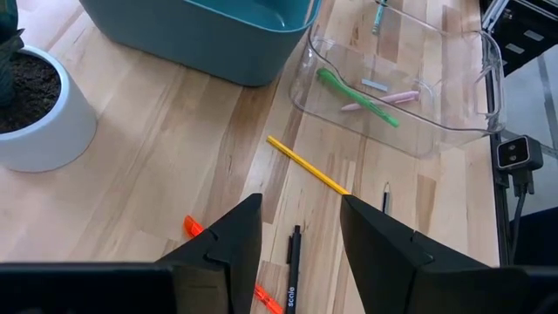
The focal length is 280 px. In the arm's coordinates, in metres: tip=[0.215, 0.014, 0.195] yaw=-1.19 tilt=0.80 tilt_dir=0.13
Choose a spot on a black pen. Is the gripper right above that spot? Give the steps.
Black pen: at (295, 240)
Spot straight below the gripper: (241, 257)
Error right in the picture ≈ 0.058 m
Error up in the picture ≈ 0.019 m
Picture right, in the arm's axes = (cos(yaw), sin(yaw)) = (cos(-1.19), sin(-1.19)) = (0.372, -0.928)
Picture up, in the arm's axes = (-sin(yaw), cos(yaw)) = (0.928, 0.372)
Move = error right · picture right + error up · picture up = 0.058 · (0.372, -0.928) + 0.019 · (0.928, 0.372) = (0.039, -0.047) m
Goal = tip + move = (0.215, 0.014) + (0.039, -0.047) = (0.254, -0.033) m
Length of the move = √(0.039² + (-0.047)²) = 0.061 m
Lined up (within 0.02 m)? 0.061 ≥ 0.02, so no
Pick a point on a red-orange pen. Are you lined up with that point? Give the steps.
Red-orange pen: at (193, 227)
Spot straight below the gripper: (241, 257)
Error right in the picture ≈ -0.053 m
Error up in the picture ≈ 0.027 m
Picture right, in the arm's axes = (cos(yaw), sin(yaw)) = (cos(-1.19), sin(-1.19)) = (0.372, -0.928)
Picture up, in the arm's axes = (-sin(yaw), cos(yaw)) = (0.928, 0.372)
Move = error right · picture right + error up · picture up = -0.053 · (0.372, -0.928) + 0.027 · (0.928, 0.372) = (0.005, 0.059) m
Goal = tip + move = (0.215, 0.014) + (0.005, 0.059) = (0.220, 0.073) m
Length of the move = √(0.005² + 0.059²) = 0.059 m
Lined up (within 0.02 m)? 0.059 ≥ 0.02, so no
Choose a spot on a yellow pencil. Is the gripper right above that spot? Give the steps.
Yellow pencil: at (274, 142)
Spot straight below the gripper: (241, 257)
Error right in the picture ≈ 0.033 m
Error up in the picture ≈ 0.136 m
Picture right, in the arm's axes = (cos(yaw), sin(yaw)) = (cos(-1.19), sin(-1.19)) = (0.372, -0.928)
Picture up, in the arm's axes = (-sin(yaw), cos(yaw)) = (0.928, 0.372)
Move = error right · picture right + error up · picture up = 0.033 · (0.372, -0.928) + 0.136 · (0.928, 0.372) = (0.138, 0.020) m
Goal = tip + move = (0.215, 0.014) + (0.138, 0.020) = (0.353, 0.034) m
Length of the move = √(0.138² + 0.020²) = 0.139 m
Lined up (within 0.02 m)? 0.139 ≥ 0.02, so no
